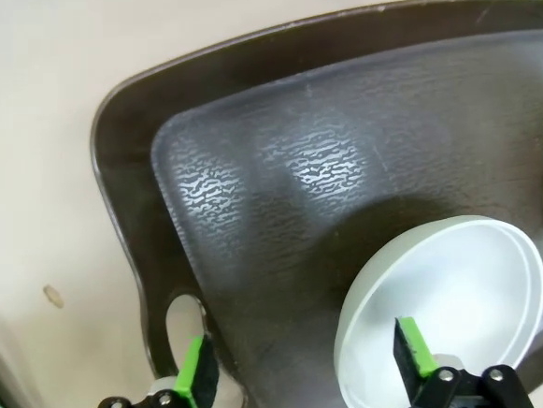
Looking at the surface at column 490, row 105 and the surface at column 221, row 105, the one further back is the surface at column 490, row 105.
The tray at column 292, row 167 lies at roughly 162 mm from the camera.
Relative to the camera, the white bowl at column 450, row 288 sits at a depth of 156 mm.
The range from the camera to the surface at column 400, row 308 is 159 mm.
